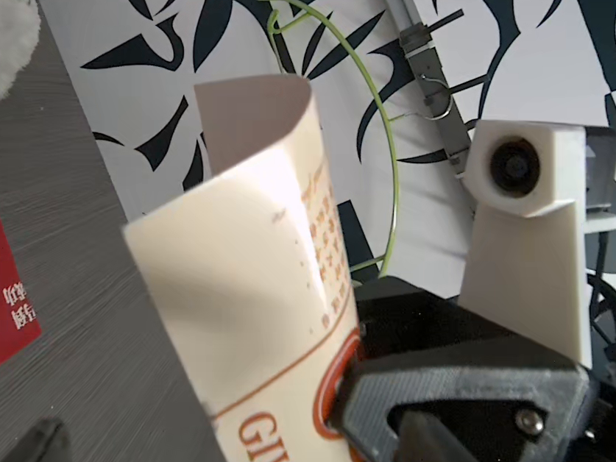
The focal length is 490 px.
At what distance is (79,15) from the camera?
68.4 cm

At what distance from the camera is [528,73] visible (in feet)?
2.120

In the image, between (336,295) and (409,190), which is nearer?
(336,295)

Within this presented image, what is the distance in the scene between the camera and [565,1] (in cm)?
62.4

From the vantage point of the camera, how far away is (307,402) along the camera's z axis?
5.27 inches

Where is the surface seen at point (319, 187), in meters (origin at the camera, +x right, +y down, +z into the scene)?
(0.002, -0.010, 0.118)

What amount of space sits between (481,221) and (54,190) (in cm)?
49.9

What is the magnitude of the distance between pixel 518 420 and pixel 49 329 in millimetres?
442

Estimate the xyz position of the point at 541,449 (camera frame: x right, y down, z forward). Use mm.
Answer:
(68, 60, 172)

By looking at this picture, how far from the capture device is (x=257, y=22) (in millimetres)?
678

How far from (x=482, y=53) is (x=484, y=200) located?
515 mm

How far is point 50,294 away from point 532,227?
456 mm

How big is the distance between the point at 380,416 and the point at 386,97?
59.2cm

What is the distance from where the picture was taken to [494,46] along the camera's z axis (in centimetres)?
64.2

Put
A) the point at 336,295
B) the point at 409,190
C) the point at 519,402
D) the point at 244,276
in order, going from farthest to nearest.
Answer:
1. the point at 409,190
2. the point at 519,402
3. the point at 336,295
4. the point at 244,276

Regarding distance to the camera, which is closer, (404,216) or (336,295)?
(336,295)

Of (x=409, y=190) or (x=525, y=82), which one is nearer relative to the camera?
(x=525, y=82)

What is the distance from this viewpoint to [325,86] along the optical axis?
0.691 meters

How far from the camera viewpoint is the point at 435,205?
716 millimetres

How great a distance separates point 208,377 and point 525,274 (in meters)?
0.129

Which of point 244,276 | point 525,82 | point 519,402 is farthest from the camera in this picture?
point 525,82

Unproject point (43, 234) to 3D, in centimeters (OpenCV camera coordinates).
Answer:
(-28.8, 0.4, 50.2)

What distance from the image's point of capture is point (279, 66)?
0.683 meters
